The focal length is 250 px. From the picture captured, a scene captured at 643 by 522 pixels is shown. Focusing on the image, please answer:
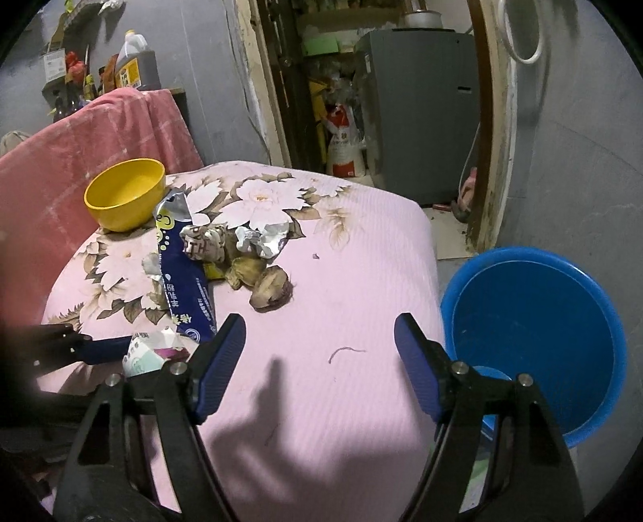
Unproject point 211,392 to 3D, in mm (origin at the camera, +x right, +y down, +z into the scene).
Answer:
(-37, 48, 71)

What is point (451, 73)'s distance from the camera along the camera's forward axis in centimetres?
69.1

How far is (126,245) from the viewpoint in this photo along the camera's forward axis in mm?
256

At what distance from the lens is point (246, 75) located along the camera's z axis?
51.6 cm

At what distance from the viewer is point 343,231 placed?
0.240 m

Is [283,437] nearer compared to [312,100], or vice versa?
[283,437]

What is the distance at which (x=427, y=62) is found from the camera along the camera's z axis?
2.235 feet

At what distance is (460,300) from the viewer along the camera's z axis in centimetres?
24.3

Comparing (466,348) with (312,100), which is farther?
(312,100)

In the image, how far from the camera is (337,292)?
0.614ft

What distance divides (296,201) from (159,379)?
23.3cm

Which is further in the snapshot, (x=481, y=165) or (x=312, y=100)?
(x=312, y=100)

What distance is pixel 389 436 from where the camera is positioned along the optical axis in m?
0.108

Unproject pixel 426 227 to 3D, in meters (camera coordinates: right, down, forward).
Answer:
(0.136, -0.035, 0.285)

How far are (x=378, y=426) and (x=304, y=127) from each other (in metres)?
1.483

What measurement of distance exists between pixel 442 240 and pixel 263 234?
0.893 m

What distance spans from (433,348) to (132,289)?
263 mm

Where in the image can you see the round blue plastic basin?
[535,341]
